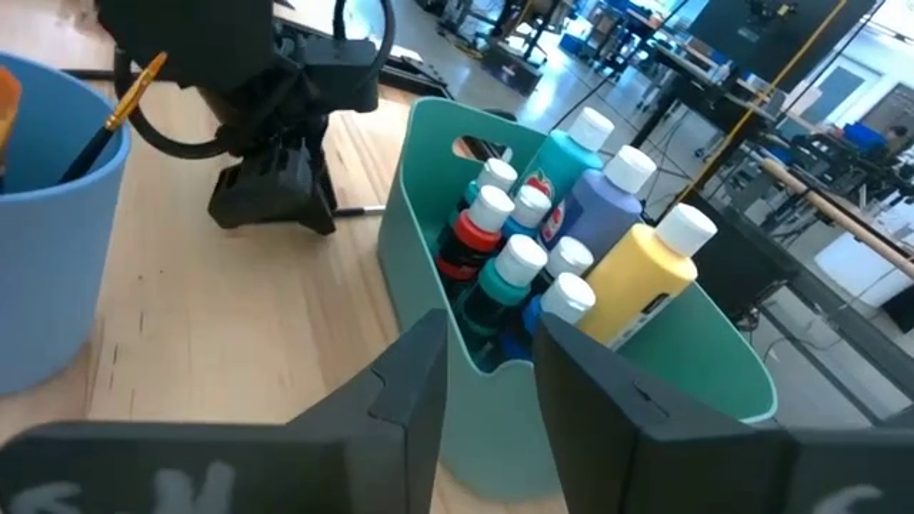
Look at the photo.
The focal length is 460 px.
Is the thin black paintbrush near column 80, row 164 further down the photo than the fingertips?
No
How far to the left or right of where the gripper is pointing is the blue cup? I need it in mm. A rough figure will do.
135 millimeters to the left
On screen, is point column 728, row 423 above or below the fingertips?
Below
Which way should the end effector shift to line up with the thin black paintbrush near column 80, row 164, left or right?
Left
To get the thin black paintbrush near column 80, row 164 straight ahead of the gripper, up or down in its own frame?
Up
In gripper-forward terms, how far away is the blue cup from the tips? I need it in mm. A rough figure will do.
About 42 millimeters
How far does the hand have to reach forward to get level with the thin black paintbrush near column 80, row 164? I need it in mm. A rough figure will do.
About 77 millimeters
